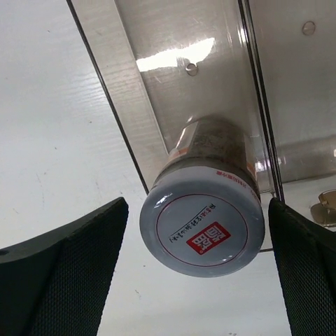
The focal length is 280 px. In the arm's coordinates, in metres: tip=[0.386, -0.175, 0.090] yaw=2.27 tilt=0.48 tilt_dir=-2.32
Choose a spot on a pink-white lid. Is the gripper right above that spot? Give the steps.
Pink-white lid: pixel (202, 221)
Going straight down, the gripper lands at: (195, 201)
Offset right in the image ~ 0.005 m
Offset up in the image ~ 0.001 m
Image right, in the arm's axes = (cos(yaw), sin(yaw)) = (cos(2.27), sin(2.27)) = (-0.644, 0.765)
Image up, in the arm's axes = (-sin(yaw), cos(yaw)) = (-0.765, -0.644)
Move = offset right * image right + offset up * image up = 0.005 * (-0.644, 0.765) + 0.001 * (-0.765, -0.644) = (-0.004, 0.003) m
Target = tip + move = (0.386, -0.175) + (-0.004, 0.003) = (0.382, -0.172) m
Length of the move = sqrt((-0.004)**2 + 0.003**2) = 0.005 m
Lined up (within 0.02 m)? 0.005 < 0.02, so yes
